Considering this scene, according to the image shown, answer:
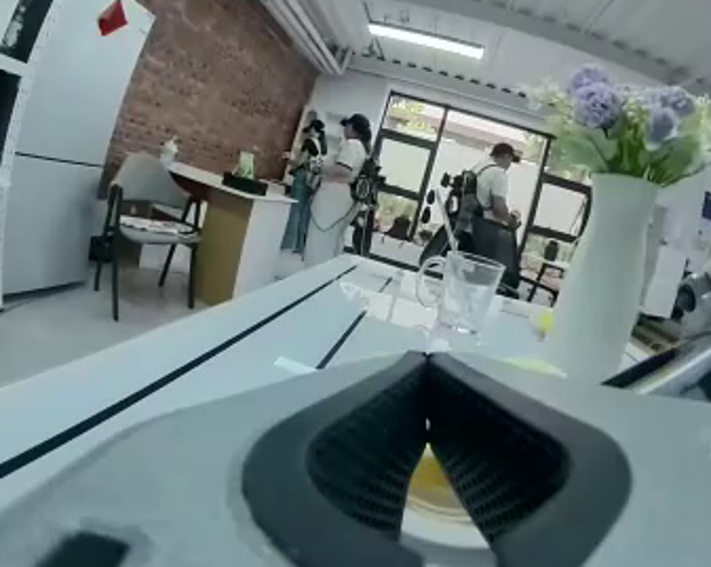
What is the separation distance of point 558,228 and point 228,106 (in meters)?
4.721

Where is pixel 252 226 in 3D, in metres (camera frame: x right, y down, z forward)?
(-0.623, -0.320, 1.902)

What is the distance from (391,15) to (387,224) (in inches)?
111.86

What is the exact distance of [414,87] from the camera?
3.868m

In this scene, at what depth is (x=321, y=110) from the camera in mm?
4151

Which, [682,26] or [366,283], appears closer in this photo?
[366,283]

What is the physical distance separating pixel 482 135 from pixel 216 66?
3.473 meters

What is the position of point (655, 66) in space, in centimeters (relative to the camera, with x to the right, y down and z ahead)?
(269.4, -185.2, 161.5)

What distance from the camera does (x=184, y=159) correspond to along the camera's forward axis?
2.778 metres

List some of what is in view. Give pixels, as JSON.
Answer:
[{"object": "clear glass", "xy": [471, 291]}]

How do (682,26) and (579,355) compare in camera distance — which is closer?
(579,355)

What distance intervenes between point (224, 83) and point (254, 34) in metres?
0.637

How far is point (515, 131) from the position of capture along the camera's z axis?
3862 millimetres

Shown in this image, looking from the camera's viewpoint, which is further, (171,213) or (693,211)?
(693,211)

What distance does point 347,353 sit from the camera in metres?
0.289

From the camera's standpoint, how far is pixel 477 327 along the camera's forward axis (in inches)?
16.61

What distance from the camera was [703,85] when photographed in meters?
1.493

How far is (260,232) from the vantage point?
2.015m
